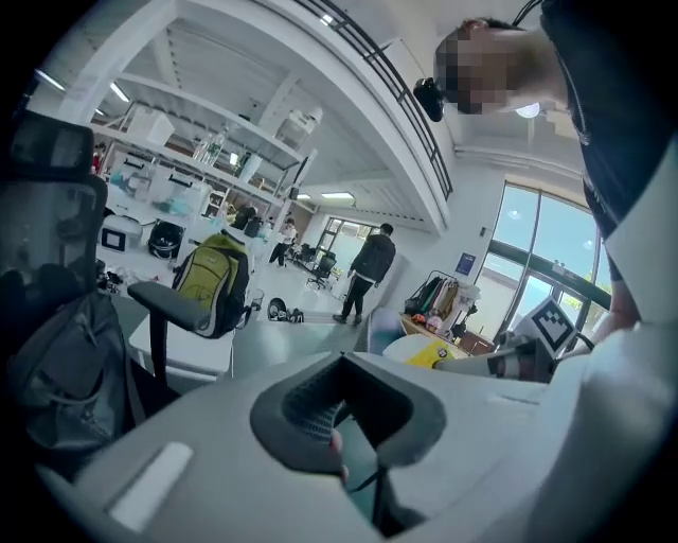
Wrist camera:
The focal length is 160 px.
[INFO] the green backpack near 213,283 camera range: 20 inches
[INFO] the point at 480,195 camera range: 110 inches
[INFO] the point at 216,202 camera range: 171 inches
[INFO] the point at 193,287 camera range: 19 inches
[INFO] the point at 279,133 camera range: 40 inches
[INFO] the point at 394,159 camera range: 67 inches
